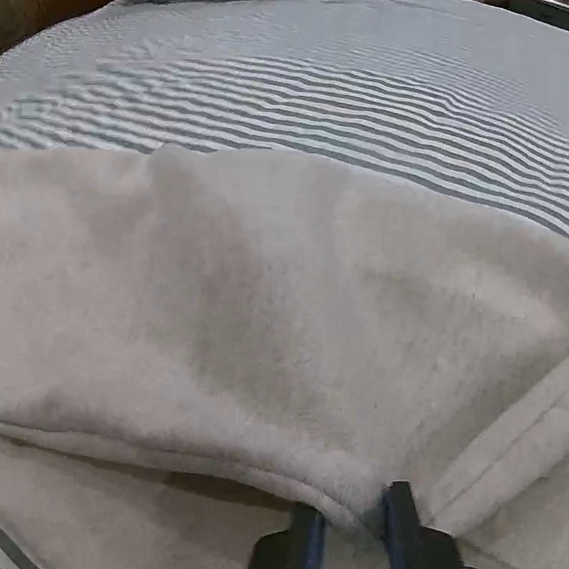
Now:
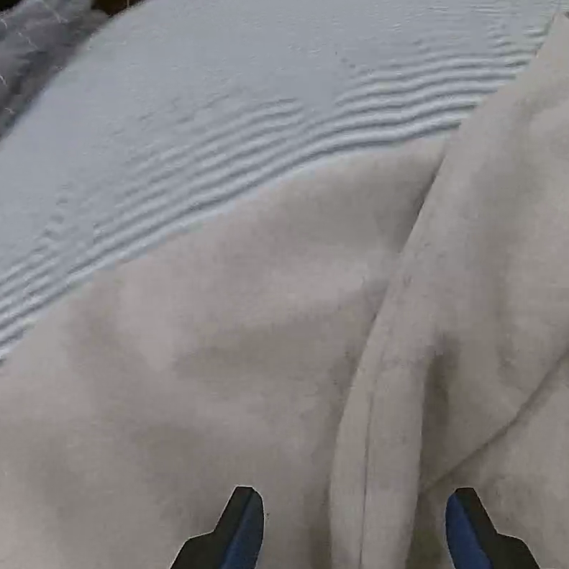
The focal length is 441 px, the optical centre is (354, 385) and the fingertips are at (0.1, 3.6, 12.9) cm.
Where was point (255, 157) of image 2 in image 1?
[479, 181]
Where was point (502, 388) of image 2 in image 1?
out of view
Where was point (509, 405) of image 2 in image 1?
out of view
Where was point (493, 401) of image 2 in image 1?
out of view
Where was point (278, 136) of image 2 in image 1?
[503, 180]
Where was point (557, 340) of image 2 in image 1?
out of view
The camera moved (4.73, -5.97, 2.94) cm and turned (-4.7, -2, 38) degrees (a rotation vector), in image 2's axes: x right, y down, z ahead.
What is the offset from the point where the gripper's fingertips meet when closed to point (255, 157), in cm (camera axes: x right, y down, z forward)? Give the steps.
Same point in image 1: (479, 181)
Lens distortion: too large to triangulate
Estimated depth ≈ 26.7 cm
Right of the camera ≈ -6.8 cm
Down from the camera ≈ -15.6 cm
From the fingertips = (right, down, depth) - fingertips = (-6.8, -15.6, 26.7) - (0.1, 3.6, 12.9) = (-6.9, -19.2, 13.8) cm
Between the fingers? no
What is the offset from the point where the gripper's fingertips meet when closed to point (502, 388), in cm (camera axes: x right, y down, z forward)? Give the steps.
Same point in image 1: out of view, so can't triangulate
Estimated depth ≈ 15.6 cm
Right of the camera ≈ 5.5 cm
Down from the camera ≈ 0.1 cm
From the fingertips = (right, down, depth) - fingertips = (5.5, 0.1, 15.6) - (0.1, 3.6, 12.9) = (5.4, -3.5, 2.7) cm
Between the fingers? no
